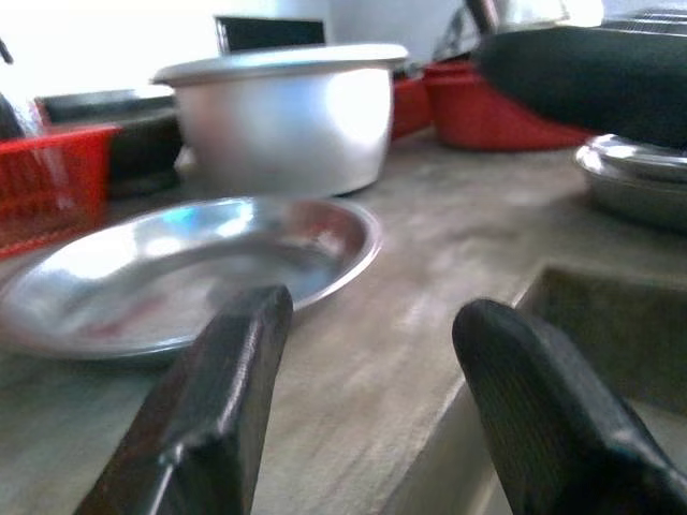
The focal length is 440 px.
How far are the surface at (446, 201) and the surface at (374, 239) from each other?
17.2 cm
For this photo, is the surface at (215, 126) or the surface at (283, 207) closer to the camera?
the surface at (283, 207)
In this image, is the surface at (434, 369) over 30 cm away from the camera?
no
